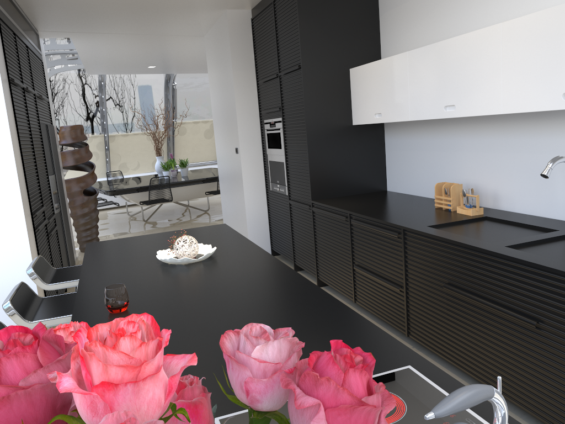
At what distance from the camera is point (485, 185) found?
356 cm

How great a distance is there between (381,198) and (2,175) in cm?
306

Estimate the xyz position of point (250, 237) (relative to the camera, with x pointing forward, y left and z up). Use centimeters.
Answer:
(592, 39, -30)

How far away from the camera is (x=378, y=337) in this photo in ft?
5.15

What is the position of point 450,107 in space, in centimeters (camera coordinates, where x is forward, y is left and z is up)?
(333, -114, 71)

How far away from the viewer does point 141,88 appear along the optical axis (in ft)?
37.8

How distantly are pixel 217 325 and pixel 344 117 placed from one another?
320cm

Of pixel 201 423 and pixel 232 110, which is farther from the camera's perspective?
pixel 232 110

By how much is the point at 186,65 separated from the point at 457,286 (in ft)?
26.4

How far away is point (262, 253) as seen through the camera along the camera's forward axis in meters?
2.76

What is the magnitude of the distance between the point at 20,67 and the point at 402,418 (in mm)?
4472

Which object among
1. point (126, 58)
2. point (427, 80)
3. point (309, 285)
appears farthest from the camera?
point (126, 58)

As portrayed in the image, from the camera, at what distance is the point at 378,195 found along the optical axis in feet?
14.9

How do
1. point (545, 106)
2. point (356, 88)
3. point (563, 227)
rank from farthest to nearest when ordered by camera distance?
1. point (356, 88)
2. point (563, 227)
3. point (545, 106)

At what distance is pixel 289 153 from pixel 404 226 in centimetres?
208

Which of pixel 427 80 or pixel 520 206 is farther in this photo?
pixel 427 80

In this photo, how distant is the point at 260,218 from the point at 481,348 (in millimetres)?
3635

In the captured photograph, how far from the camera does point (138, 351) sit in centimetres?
23

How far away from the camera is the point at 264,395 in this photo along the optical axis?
30cm

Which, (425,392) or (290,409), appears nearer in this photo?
(290,409)

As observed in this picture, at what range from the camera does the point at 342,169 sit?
4654 mm

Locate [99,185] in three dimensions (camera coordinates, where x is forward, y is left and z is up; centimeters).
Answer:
(938, 350, 51)

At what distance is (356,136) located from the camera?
4.65 metres
